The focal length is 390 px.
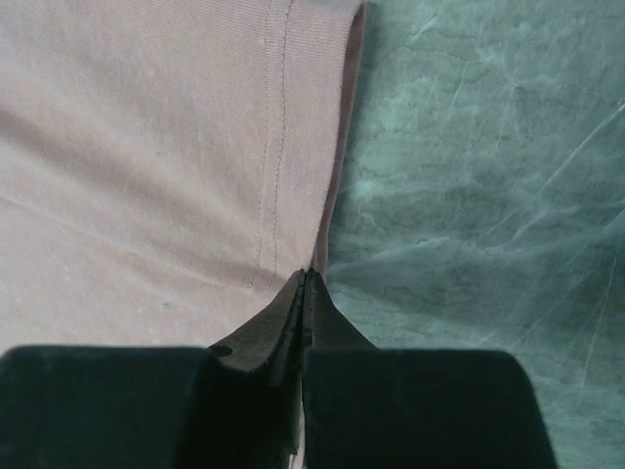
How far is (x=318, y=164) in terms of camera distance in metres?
0.142

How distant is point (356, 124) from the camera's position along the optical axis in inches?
5.21

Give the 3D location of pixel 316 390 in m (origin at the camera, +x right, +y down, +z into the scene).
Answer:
(0.000, 0.013, 0.032)

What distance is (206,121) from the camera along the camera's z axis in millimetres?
148

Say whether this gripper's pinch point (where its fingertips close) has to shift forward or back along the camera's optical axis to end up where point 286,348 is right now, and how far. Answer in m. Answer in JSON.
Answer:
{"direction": "back", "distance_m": 0.069}

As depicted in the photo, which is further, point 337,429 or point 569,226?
point 569,226

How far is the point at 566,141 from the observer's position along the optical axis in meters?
0.118

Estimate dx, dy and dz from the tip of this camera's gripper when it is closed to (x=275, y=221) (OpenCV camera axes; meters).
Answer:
(-0.013, -0.023, 0.007)

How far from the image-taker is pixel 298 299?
113 millimetres

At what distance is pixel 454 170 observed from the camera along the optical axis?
0.427 feet

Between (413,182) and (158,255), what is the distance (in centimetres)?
11.8

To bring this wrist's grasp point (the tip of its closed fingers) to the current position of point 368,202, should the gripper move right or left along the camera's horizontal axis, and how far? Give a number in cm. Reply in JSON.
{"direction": "right", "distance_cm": 2.3}

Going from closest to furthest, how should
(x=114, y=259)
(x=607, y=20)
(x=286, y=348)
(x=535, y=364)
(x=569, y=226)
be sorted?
(x=286, y=348), (x=607, y=20), (x=569, y=226), (x=535, y=364), (x=114, y=259)

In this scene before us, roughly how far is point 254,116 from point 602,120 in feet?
0.371

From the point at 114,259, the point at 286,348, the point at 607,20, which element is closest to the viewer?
the point at 286,348

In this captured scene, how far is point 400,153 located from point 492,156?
3.0 cm

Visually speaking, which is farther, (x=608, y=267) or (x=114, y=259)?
(x=114, y=259)

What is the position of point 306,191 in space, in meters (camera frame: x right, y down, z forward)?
(-0.005, -0.016, 0.148)

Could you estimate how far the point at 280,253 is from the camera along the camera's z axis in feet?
0.527

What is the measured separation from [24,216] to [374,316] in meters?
0.176

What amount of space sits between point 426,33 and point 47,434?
128 millimetres

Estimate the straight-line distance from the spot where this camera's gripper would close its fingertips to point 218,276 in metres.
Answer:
0.047

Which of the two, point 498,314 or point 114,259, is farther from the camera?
point 114,259

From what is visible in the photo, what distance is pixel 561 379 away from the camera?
0.494 feet

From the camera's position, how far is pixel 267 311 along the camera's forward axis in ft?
0.339

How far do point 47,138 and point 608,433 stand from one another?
26.7 cm

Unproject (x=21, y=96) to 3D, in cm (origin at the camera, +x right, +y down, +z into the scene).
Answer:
(-12.7, -5.8, 16.2)
